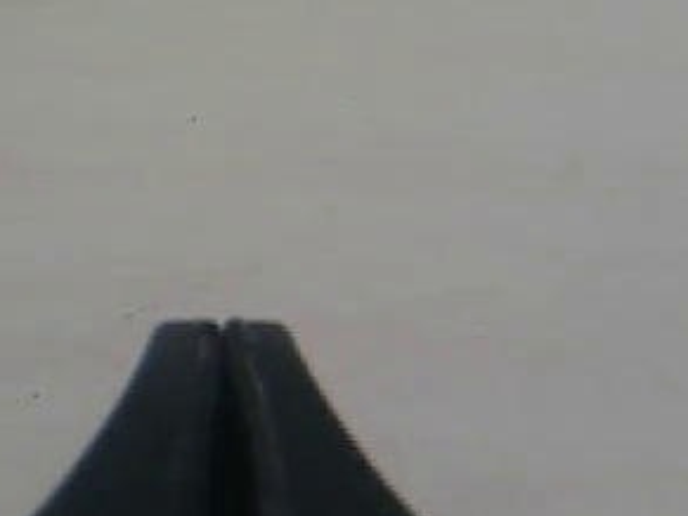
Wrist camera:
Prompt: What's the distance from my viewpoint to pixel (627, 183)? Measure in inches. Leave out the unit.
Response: 17.5

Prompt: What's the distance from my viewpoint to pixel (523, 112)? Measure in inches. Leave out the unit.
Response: 18.8

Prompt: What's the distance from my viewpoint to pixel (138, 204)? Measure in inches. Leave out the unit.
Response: 16.2

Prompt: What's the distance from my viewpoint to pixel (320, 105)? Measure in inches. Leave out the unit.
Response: 18.5

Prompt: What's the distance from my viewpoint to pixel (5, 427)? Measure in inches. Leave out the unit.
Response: 13.1

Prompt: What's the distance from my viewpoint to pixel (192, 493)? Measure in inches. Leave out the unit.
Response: 3.4

